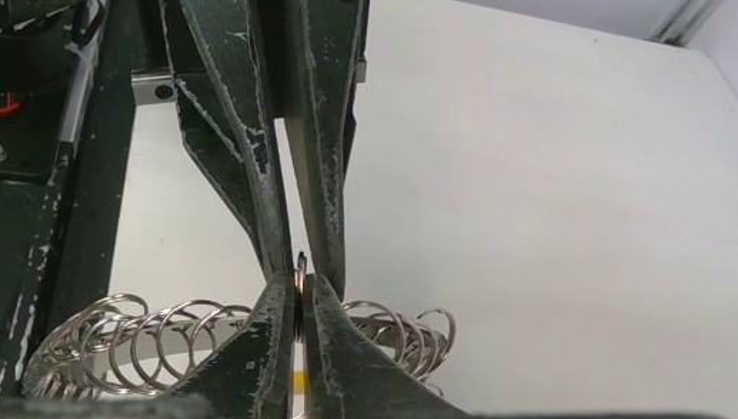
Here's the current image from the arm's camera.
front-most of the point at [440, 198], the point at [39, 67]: The point at [39, 67]
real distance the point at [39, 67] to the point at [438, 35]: 41.4 centimetres
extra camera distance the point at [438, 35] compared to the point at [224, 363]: 58.8 centimetres
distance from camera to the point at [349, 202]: 49.0 centimetres
